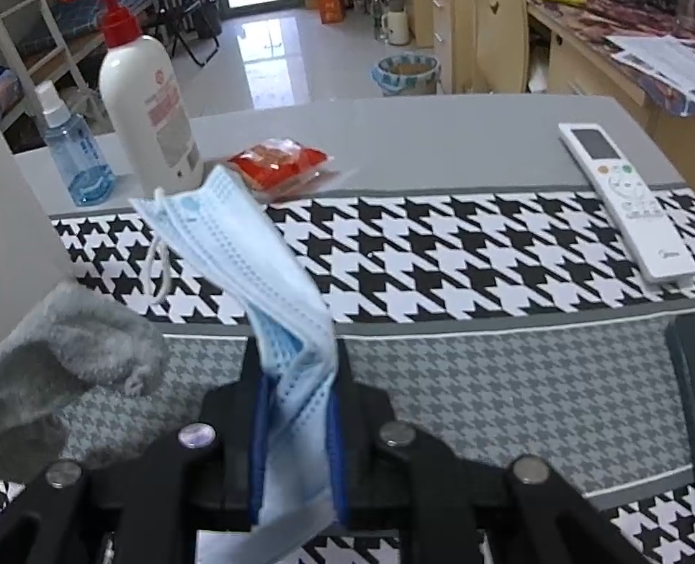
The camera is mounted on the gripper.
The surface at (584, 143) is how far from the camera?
The surface at (584, 143) sits about 33.7 centimetres away.
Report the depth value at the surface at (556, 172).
About 34.2 centimetres.
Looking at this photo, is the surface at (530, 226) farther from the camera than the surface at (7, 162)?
Yes.
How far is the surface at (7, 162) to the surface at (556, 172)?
41.4 centimetres
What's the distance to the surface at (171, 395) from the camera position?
Somewhere near 23.8 centimetres.
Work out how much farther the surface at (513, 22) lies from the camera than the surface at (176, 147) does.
47.9 centimetres, approximately.
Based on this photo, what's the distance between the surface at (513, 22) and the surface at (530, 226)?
Roughly 75.7 centimetres in a straight line.
